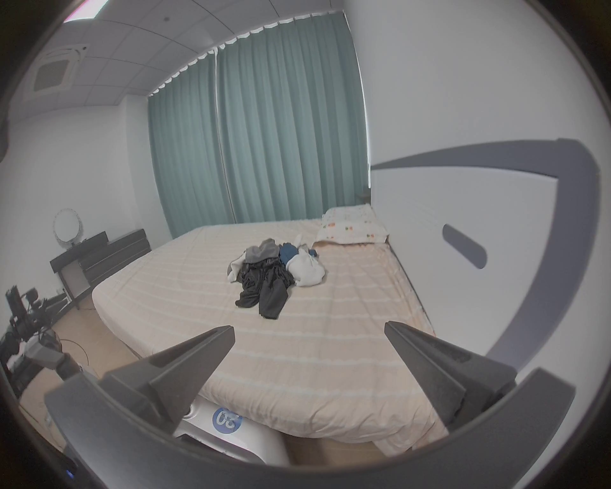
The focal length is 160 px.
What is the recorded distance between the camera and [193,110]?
1.606 meters

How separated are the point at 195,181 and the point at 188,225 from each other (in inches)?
31.09

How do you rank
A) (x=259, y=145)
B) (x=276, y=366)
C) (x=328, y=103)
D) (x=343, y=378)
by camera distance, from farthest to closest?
(x=259, y=145) > (x=328, y=103) > (x=276, y=366) > (x=343, y=378)

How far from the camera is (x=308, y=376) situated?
0.316 metres

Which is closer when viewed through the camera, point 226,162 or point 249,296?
point 249,296

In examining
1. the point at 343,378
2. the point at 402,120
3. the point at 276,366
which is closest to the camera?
the point at 343,378

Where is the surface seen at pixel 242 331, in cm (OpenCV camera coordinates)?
(-19.4, 26.8, 45.5)

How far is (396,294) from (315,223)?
0.979 meters

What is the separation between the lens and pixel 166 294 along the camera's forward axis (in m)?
0.643

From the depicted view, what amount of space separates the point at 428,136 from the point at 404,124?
228mm

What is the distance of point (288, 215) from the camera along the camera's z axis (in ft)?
6.526

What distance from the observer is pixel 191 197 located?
2.188 meters

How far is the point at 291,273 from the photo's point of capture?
65.8 cm

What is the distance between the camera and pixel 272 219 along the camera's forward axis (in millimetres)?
2055

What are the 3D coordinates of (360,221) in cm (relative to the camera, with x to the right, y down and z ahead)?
(33.6, -14.0, 97.2)

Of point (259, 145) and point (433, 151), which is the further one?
point (259, 145)

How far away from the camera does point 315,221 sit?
1.469 meters

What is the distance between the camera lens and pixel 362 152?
5.044 feet

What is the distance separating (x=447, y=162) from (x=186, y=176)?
2.880m

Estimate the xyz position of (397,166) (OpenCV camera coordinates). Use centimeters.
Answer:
(40.7, -34.2, 62.6)

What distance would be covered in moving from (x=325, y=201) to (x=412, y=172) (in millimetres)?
1397

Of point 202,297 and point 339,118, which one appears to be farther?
point 339,118

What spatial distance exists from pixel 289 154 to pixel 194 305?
1.691 metres
